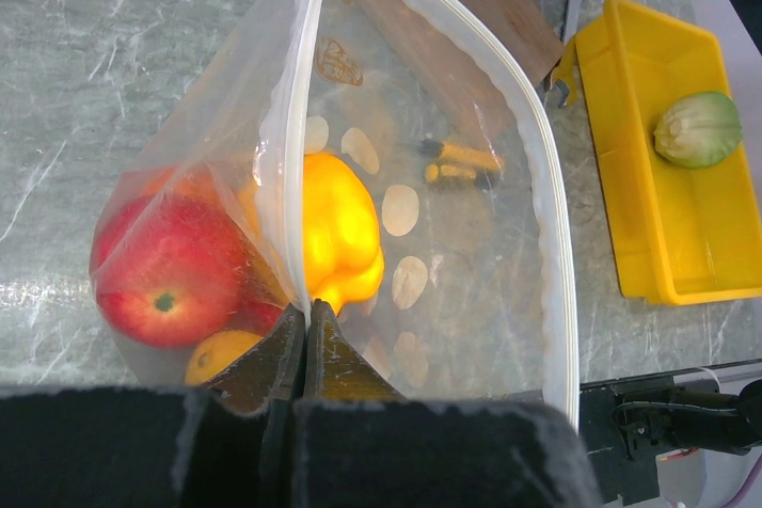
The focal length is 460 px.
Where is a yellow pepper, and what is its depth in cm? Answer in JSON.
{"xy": [342, 238], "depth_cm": 21.7}
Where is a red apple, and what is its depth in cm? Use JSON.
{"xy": [169, 252], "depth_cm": 21.6}
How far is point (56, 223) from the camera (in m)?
0.30
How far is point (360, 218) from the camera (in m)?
0.22
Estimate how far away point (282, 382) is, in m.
0.08
